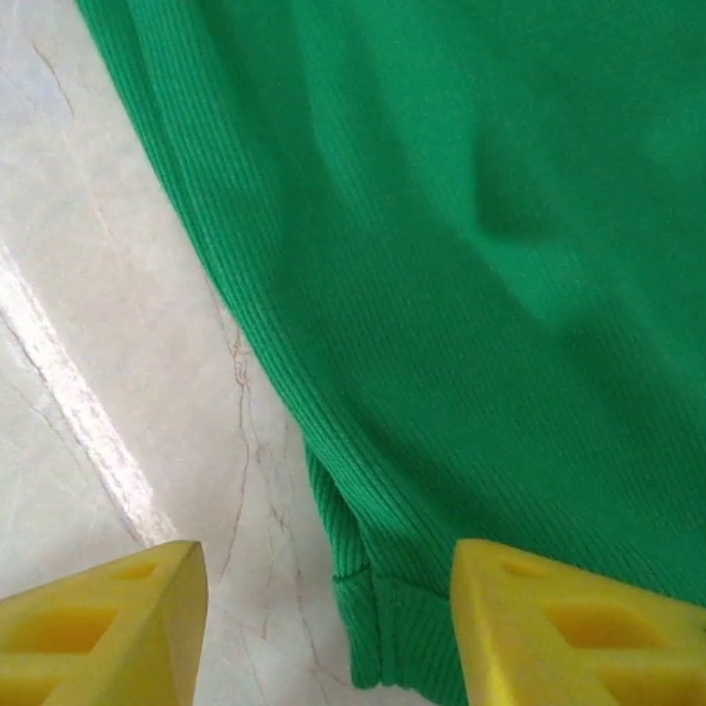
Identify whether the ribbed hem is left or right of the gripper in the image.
Right.
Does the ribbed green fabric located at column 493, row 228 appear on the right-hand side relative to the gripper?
Yes
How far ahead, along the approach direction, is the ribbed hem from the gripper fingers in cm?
Approx. 1.5 cm.
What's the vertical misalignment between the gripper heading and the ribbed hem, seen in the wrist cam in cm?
3.5 cm down in the tool frame.
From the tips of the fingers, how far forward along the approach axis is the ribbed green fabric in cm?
Still 5.5 cm.
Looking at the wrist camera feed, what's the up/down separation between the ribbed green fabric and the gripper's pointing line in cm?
Go 4.2 cm up.
